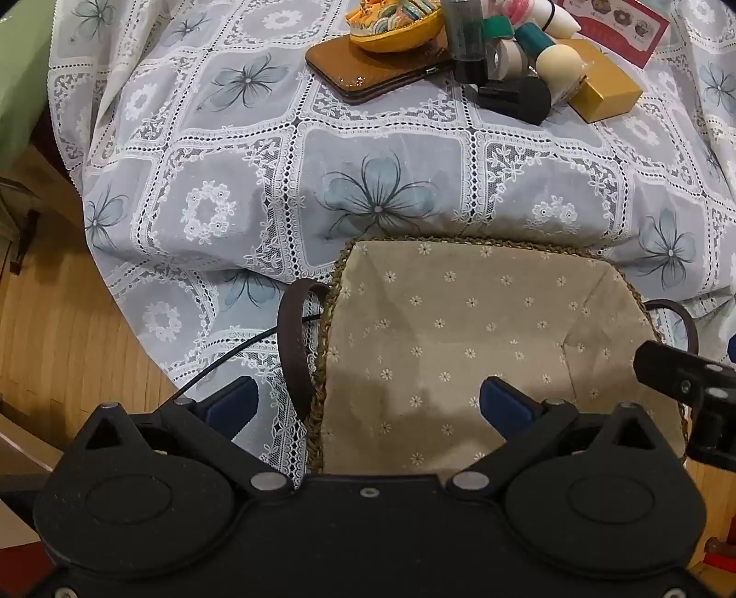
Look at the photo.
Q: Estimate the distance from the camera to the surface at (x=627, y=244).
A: About 0.22 m
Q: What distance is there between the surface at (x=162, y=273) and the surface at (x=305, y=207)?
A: About 0.17 m
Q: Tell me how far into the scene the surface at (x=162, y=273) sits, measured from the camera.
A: About 0.28 m
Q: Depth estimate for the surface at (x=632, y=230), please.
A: About 0.20 m
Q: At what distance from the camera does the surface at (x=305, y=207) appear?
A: About 0.22 m
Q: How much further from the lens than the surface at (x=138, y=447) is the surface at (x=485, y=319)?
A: About 0.21 m
